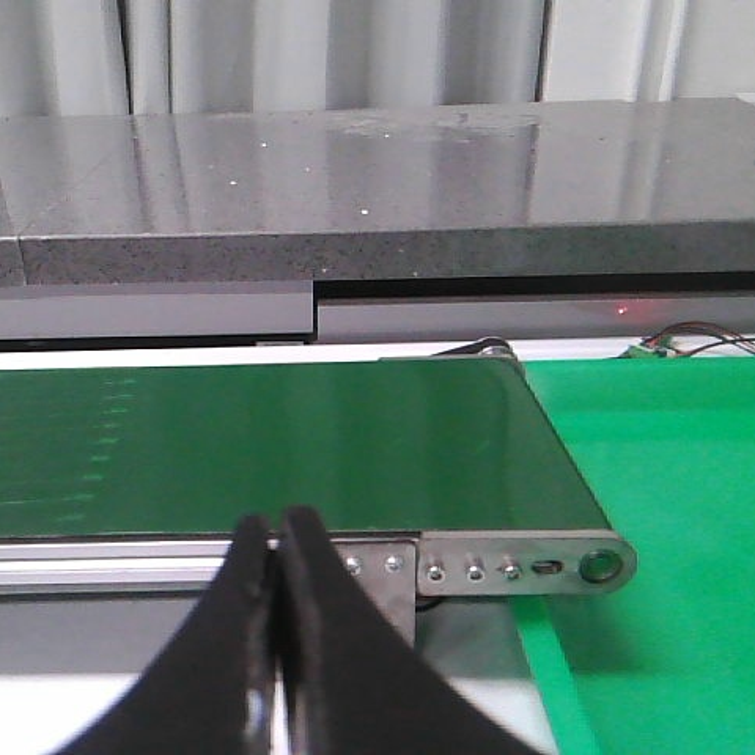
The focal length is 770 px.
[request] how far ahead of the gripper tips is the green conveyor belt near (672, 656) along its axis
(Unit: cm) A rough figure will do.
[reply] 15 cm
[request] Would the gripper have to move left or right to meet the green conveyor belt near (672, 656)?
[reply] right
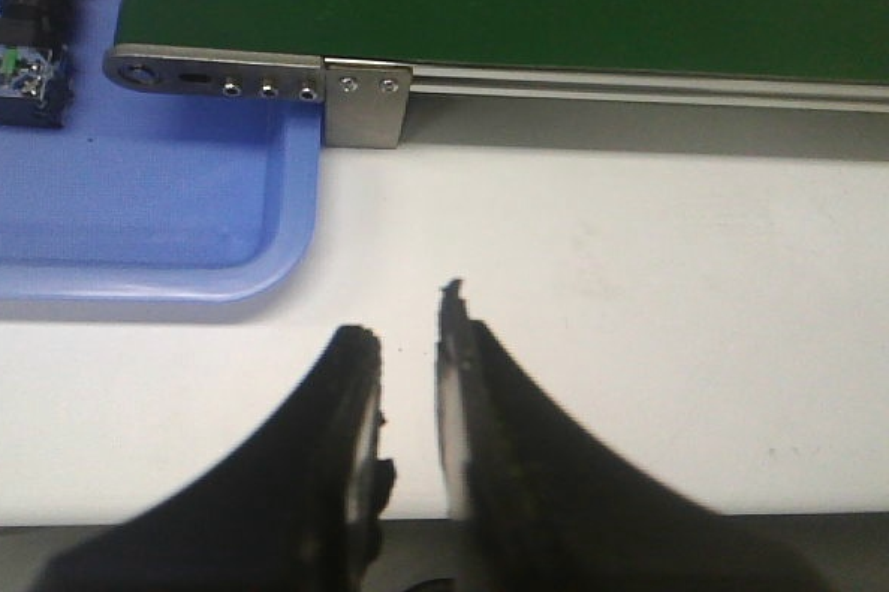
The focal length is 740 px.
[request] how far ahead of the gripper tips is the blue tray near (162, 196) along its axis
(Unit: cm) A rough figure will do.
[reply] 19 cm
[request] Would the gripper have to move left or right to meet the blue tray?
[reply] left
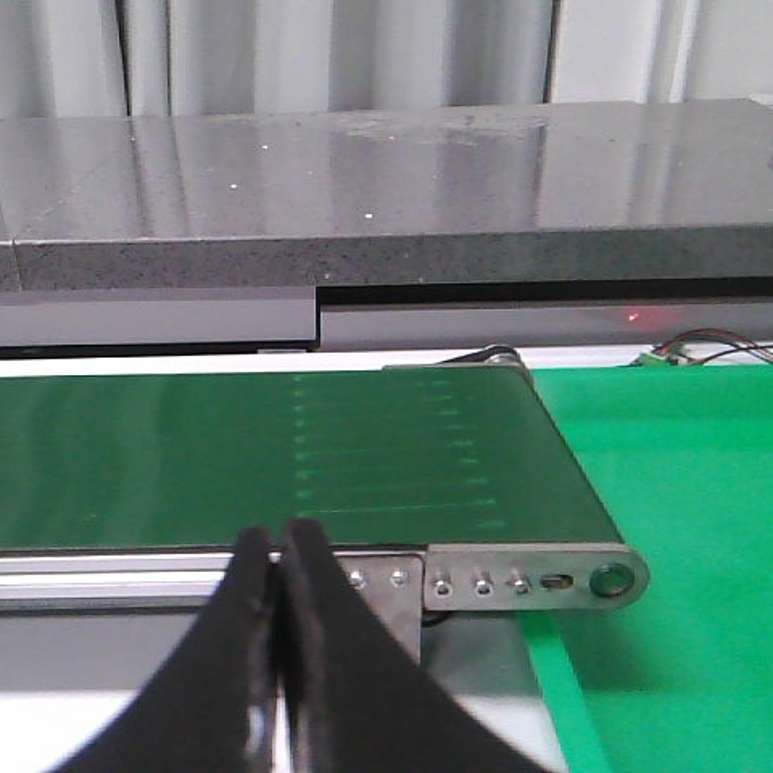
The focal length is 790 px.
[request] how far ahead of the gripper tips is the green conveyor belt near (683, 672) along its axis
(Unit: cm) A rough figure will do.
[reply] 15 cm
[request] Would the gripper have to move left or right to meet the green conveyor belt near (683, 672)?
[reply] right
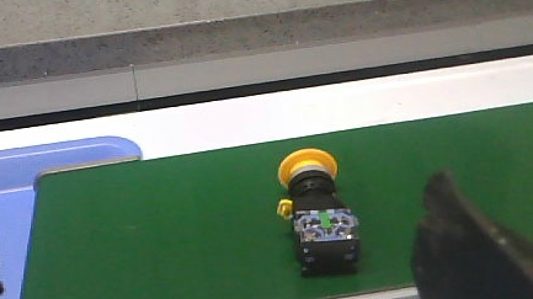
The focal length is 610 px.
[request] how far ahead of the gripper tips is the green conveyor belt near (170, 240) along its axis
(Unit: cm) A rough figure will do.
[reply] 23 cm
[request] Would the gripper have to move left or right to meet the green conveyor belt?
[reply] left
